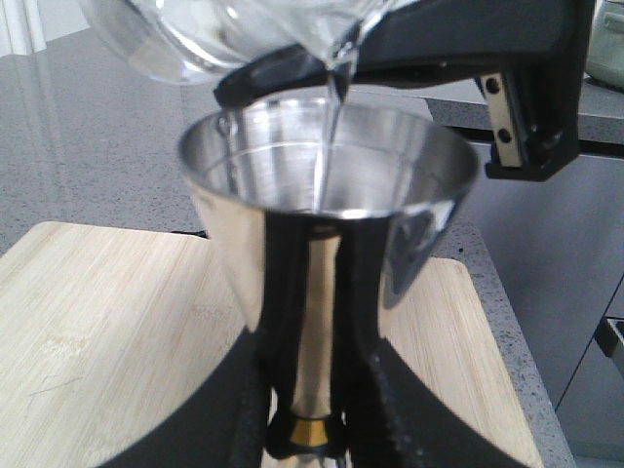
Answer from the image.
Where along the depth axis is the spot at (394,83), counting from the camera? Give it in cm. 14.1 cm
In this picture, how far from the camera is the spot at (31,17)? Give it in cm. 74.2 cm
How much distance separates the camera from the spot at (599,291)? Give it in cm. 85.5 cm
